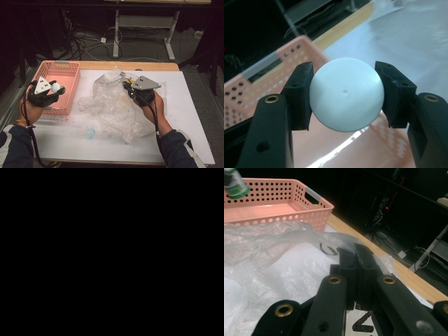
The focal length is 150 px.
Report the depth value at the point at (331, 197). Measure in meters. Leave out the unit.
1.47
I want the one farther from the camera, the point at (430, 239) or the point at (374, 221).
point at (374, 221)
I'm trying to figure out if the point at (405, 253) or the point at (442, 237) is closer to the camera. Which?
point at (442, 237)
